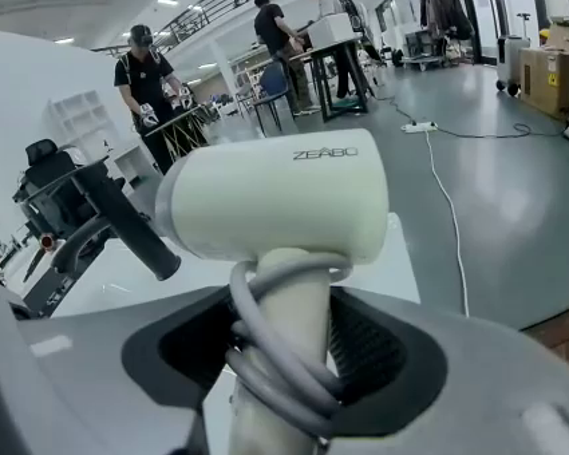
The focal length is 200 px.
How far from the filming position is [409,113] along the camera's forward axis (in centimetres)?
141.6

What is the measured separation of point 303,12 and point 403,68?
2.939 meters

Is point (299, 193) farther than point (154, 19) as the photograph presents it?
No

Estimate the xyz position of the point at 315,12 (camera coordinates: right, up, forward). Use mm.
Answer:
(807, 5252, 3237)

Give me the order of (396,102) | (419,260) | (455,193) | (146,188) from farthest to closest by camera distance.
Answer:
1. (146,188)
2. (396,102)
3. (455,193)
4. (419,260)

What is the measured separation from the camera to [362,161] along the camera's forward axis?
75 millimetres

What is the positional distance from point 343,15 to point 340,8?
11.04 inches

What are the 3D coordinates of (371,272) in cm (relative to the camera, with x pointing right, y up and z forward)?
(7.5, -4.1, 17.1)

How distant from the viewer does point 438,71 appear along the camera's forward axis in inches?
84.21

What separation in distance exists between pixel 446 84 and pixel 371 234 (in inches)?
115.02

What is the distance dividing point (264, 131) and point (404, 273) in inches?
100.06

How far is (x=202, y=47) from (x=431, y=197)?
6.479m

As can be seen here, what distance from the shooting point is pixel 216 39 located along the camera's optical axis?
3.833 meters

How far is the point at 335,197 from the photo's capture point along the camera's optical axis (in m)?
0.075

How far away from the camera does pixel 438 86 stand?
1.666m

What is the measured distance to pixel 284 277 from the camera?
78mm

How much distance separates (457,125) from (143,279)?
1791 mm

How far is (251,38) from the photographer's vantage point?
4053mm

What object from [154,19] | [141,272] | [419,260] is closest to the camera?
[141,272]

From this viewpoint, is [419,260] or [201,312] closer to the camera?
[201,312]

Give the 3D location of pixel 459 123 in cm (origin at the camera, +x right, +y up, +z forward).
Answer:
(125.4, 66.7, 102.9)

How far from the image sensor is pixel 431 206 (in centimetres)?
73.6

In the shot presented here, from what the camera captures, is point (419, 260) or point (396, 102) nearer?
point (419, 260)
